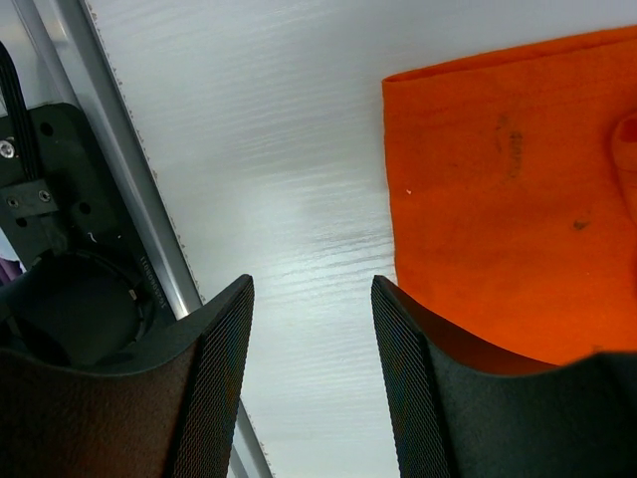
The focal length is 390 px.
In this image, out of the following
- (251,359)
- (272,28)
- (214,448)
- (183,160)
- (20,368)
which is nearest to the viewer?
(20,368)

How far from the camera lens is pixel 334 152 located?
0.585 ft

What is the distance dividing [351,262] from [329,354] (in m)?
0.061

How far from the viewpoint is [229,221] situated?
0.200 m

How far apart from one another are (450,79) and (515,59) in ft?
0.084

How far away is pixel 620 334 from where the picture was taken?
0.640 ft

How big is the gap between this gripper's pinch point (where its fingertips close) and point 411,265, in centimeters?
6.7

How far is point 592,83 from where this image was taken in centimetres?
15.2

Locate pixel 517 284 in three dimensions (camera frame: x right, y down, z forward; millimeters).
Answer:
(97, 21, 191)

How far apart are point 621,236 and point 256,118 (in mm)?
173

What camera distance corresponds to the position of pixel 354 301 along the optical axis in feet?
0.686

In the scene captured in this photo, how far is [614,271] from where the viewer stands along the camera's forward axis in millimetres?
181

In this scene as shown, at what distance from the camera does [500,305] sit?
197 millimetres

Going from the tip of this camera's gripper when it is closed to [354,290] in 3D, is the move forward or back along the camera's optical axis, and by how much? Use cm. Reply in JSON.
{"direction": "forward", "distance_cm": 5.7}

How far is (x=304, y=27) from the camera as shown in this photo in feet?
0.522

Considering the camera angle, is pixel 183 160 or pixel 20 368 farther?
pixel 183 160

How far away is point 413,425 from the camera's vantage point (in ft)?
0.304

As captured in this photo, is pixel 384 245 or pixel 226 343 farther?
pixel 384 245

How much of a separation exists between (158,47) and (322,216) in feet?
0.344

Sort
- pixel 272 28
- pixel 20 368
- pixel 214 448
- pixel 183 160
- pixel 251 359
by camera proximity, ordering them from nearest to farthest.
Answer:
pixel 20 368
pixel 214 448
pixel 272 28
pixel 183 160
pixel 251 359

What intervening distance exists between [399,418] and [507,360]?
0.144 feet

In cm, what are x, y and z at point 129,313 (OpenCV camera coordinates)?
(-10.0, 3.8, 20.6)

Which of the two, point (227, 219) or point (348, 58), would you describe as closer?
point (348, 58)

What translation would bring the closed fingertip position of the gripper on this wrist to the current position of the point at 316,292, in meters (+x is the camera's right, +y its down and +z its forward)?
(0.002, 0.009, 0.061)

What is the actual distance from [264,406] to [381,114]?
0.629 ft

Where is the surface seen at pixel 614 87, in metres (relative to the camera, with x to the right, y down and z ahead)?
(0.116, -0.061, 0.152)

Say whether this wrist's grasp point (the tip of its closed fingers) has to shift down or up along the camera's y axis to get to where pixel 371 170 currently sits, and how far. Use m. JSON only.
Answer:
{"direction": "up", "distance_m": 0.051}
